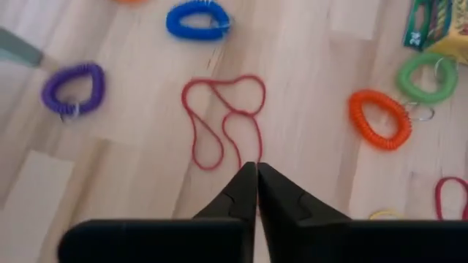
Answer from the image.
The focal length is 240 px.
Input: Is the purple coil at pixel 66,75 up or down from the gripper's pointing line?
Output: up
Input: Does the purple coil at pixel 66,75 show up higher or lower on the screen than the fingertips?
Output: higher
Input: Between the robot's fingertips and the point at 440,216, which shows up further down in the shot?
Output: the point at 440,216
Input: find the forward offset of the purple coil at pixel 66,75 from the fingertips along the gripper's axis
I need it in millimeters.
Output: 115 millimeters
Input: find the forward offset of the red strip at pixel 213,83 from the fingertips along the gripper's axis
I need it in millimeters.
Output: 120 millimeters
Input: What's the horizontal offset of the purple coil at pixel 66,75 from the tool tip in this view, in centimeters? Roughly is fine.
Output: 16 centimeters to the left
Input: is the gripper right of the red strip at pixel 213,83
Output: yes
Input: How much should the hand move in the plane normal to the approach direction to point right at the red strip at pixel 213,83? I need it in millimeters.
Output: 30 millimeters to the left, then 25 millimeters up
